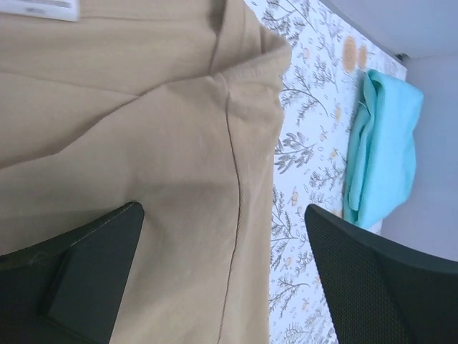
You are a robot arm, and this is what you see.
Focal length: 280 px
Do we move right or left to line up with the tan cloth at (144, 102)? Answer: left
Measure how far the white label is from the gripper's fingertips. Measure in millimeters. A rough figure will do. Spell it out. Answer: one hundred ten millimetres
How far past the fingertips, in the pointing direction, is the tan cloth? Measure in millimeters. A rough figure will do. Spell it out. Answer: thirty-two millimetres
